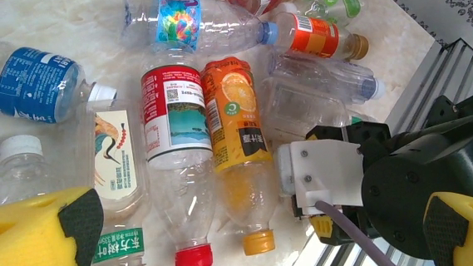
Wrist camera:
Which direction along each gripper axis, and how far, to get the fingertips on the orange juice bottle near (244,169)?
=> Left 17 millimeters / down 139 millimeters / forward 180 millimeters
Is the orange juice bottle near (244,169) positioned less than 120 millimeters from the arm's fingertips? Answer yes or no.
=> No
